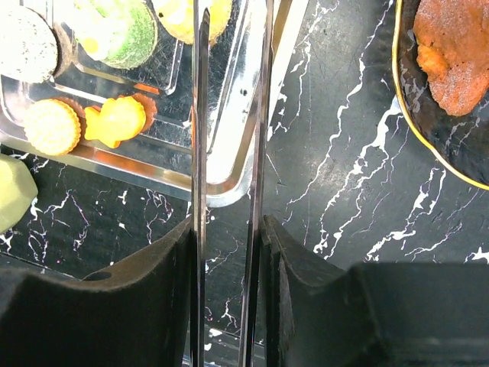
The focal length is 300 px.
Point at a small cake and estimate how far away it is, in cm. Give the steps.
Location: (116, 30)
Opposite edges: (75, 34), (157, 34)
Apparent span = 157 - 75 = 82 px
Actual span ≈ 5.8 cm
Distance from the camera = focal length · actual span / apparent span = 300 · 5.8 / 82 = 21.2 cm
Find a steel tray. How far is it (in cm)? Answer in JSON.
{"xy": [151, 160], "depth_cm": 28.1}
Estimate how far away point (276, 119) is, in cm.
25.3
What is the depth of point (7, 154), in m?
0.294
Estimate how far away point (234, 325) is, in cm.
35.5
